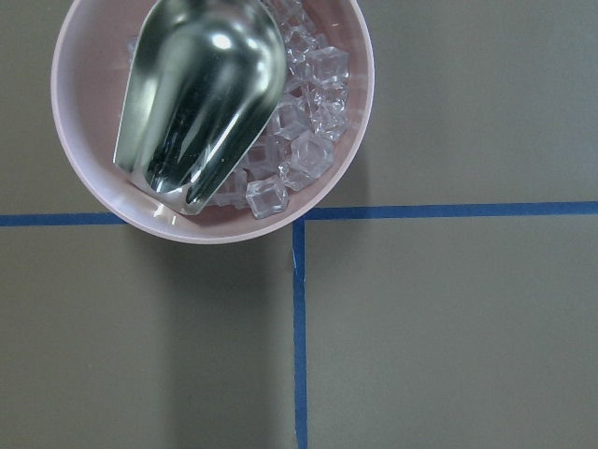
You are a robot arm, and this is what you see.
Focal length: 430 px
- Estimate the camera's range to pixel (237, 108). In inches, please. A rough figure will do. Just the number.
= 11
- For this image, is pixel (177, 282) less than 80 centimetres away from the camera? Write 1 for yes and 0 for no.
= 1
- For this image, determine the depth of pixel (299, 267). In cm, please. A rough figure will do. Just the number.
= 36
